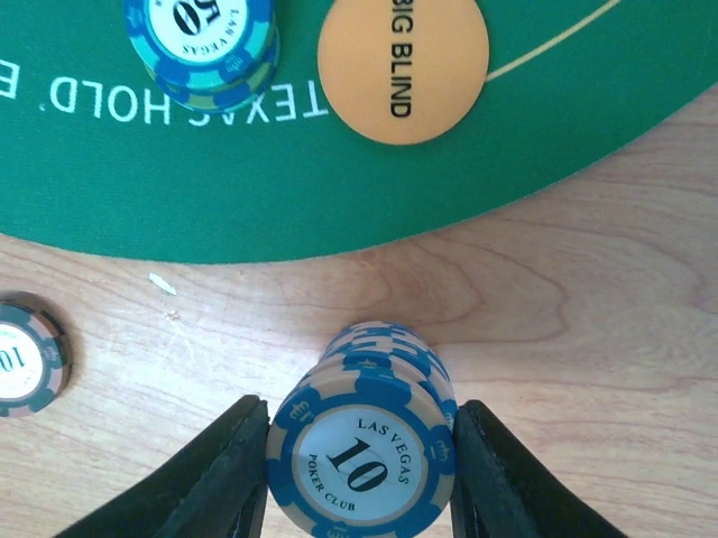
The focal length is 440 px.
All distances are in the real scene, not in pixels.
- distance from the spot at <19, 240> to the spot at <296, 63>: 0.11 m
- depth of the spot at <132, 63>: 0.13 m
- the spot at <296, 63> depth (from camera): 0.13 m
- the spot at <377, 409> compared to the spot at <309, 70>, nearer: the spot at <377, 409>
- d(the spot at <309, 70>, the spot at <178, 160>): 0.05 m
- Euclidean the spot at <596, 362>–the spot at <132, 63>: 0.17 m
